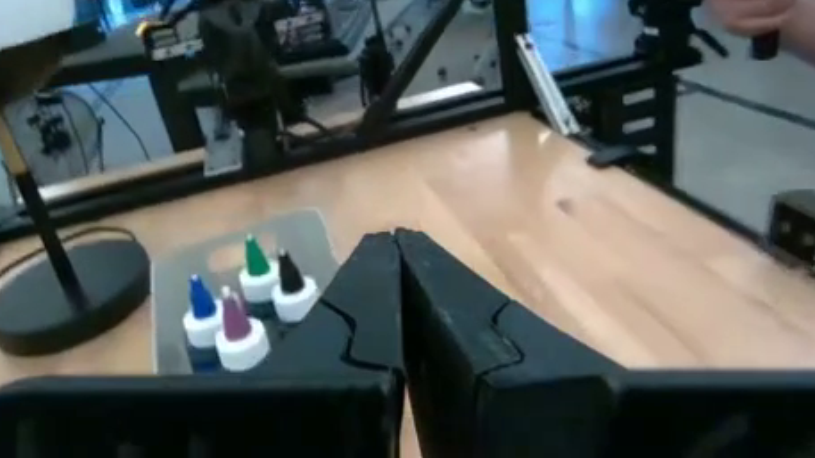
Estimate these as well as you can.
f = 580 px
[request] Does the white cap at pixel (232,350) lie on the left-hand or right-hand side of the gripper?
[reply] Left
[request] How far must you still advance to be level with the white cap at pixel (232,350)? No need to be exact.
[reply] ~6 inches
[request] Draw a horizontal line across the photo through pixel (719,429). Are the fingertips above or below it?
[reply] Above
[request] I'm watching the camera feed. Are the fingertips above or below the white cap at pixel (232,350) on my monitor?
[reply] Above
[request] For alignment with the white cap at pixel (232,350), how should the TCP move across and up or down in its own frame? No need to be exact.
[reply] 3 inches left, then 6 inches down
